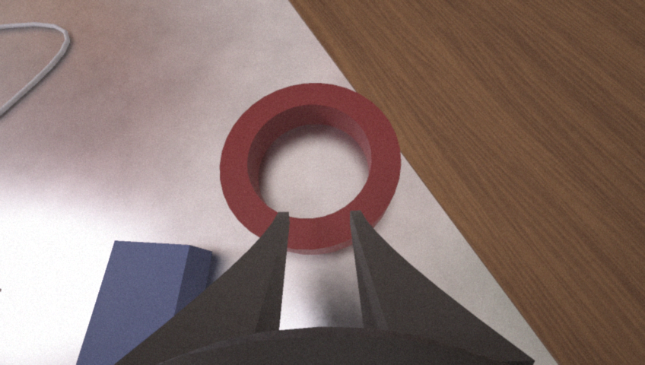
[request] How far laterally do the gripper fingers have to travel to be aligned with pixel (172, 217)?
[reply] left by 10 cm
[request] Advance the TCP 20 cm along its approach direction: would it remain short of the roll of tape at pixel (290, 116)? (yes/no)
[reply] no
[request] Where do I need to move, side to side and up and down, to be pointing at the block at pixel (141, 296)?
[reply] left by 9 cm; down by 5 cm
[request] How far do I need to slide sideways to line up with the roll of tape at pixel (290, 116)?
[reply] left by 2 cm
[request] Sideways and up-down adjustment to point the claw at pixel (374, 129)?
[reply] right by 3 cm; up by 2 cm
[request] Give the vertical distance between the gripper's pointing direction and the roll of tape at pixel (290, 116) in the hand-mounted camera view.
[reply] up by 2 cm
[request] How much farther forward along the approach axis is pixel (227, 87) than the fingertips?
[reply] 14 cm
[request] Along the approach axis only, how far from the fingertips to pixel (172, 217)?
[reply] 6 cm
